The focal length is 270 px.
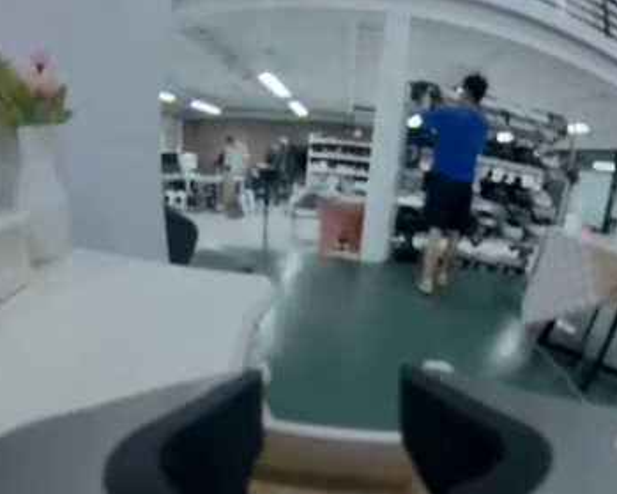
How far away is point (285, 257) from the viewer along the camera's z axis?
104.49 inches

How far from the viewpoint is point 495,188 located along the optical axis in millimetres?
2287

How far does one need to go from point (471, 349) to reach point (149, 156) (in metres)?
1.738

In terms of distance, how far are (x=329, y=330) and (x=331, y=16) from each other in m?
2.757

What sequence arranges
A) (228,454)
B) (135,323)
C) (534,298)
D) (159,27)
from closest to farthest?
(228,454), (135,323), (159,27), (534,298)

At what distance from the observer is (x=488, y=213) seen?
234.9 cm

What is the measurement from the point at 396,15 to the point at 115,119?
8.104 ft

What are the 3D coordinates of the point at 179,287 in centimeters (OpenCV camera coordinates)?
(-16.0, 5.1, 31.5)

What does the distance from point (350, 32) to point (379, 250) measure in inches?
98.35

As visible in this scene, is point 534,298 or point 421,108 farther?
point 421,108

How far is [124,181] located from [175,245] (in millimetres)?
328

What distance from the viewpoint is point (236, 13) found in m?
2.069

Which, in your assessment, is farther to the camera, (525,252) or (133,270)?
(525,252)

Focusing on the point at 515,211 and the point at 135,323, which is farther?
the point at 515,211

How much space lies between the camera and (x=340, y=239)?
106.57 inches

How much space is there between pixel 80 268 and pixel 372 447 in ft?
1.402

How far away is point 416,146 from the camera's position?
7.369ft

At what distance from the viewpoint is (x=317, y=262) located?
2540 mm

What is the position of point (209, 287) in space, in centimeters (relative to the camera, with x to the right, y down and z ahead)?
(-12.3, 5.1, 32.1)

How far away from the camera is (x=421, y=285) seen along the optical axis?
201.4cm

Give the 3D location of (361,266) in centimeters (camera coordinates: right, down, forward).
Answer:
(50.3, 18.8, 249.6)

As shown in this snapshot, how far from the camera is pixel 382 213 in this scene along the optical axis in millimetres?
2375

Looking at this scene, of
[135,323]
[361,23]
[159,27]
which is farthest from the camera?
[361,23]
